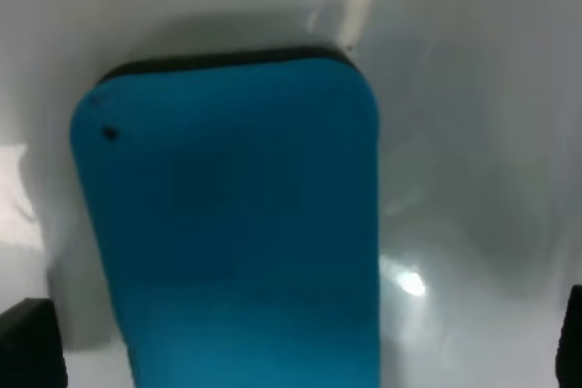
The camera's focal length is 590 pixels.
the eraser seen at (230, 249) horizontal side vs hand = left
